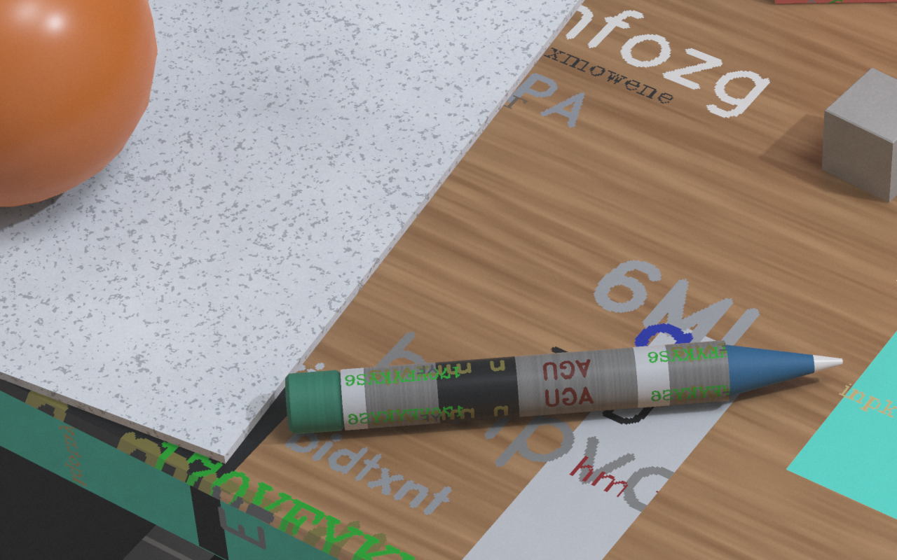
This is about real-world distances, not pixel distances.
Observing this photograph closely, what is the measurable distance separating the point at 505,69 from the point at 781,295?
114 mm

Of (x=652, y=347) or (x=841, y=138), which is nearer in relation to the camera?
(x=652, y=347)

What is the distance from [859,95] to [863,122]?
11 mm

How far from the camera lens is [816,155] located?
861 mm

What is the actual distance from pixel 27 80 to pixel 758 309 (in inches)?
7.65

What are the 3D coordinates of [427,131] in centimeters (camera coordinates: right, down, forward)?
(-0.6, -4.0, 87.1)

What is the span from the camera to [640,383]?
2.583 ft

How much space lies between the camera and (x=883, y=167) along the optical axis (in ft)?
2.754

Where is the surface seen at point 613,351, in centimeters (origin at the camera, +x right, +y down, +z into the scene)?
(4.1, 1.8, 79.2)

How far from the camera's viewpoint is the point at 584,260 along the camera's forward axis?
32.93 inches

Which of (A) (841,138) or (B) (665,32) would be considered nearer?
(A) (841,138)

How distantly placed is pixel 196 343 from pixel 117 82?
70mm

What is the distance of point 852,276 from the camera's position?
2.715ft

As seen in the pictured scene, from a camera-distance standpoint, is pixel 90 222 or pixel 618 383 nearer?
pixel 618 383

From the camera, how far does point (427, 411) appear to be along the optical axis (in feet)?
2.585

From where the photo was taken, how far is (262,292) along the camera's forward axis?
83.0 centimetres

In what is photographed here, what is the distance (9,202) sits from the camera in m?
0.834
